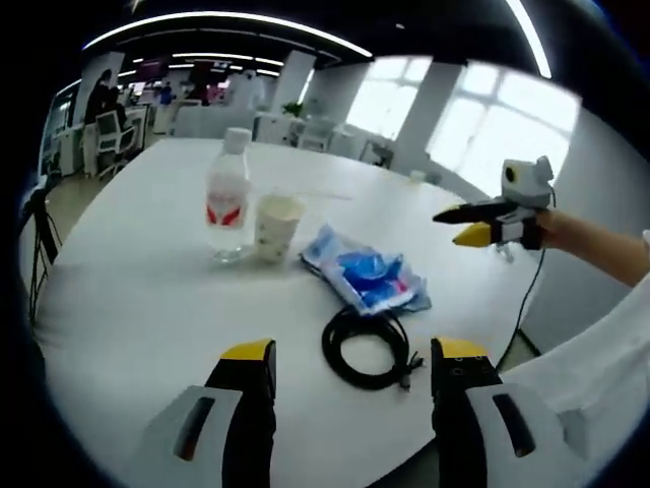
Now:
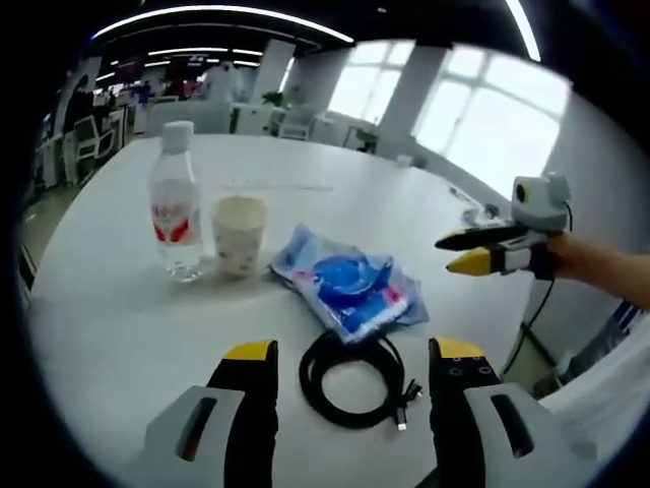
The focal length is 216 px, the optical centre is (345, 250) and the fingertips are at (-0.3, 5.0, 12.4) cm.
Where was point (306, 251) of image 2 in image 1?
[329, 247]
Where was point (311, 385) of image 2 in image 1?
[331, 347]
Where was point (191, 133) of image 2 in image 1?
[248, 139]
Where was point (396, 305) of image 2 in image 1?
[404, 294]
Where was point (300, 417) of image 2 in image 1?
[320, 374]
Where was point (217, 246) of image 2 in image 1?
[258, 234]
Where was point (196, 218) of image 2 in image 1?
[246, 207]
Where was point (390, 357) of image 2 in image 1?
[398, 335]
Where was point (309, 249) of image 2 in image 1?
[332, 245]
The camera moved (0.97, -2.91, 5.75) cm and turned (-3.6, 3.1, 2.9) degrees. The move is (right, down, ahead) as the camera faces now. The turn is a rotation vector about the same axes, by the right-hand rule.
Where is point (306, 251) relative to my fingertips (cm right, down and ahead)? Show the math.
Same point in image 1: (329, 247)
Lens distortion: small
Corrected for the turn = (329, 247) rotated by (3.6, -3.1, -2.9) degrees = (317, 234)
Parallax in y = 234 - 251 = -17 px
Pixels from centre = 234 - 250 = -16 px
Depth = (focal length * move down - pixels from centre * move ahead) / parallax = (216 * (-2.91) - (-16) * 5.75) / (-17) = (-628.56 - (-92)) / (-17) = -536.56 / (-17) = 31.6 cm
Right of the camera: about -5.9 cm
Down from the camera: about 0.1 cm
From the fingertips = (right, down, depth) - fingertips = (-5.9, 0.1, 31.6) - (-0.3, 5.0, 12.4) = (-5.6, -4.9, 19.2) cm
Between the fingers? no
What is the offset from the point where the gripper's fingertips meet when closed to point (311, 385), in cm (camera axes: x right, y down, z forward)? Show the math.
Same point in image 1: (331, 347)
Lens distortion: too large to triangulate
Depth: about 17.0 cm
Right of the camera: about -3.2 cm
Down from the camera: about 12.5 cm
From the fingertips = (right, down, depth) - fingertips = (-3.2, 12.5, 17.0) - (-0.3, 5.0, 12.4) = (-2.9, 7.5, 4.6) cm
Between the fingers? no
